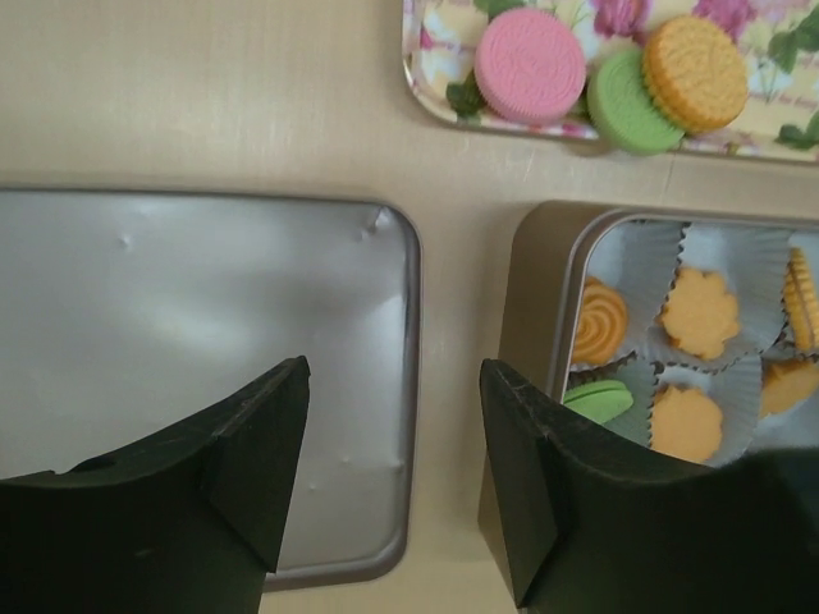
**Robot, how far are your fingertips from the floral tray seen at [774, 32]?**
226 mm

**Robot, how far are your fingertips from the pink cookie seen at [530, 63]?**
129 mm

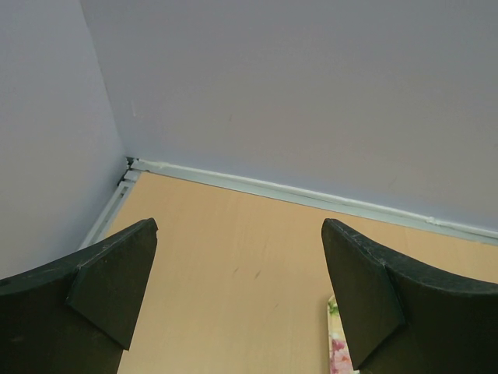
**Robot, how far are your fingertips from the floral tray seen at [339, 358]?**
344 mm

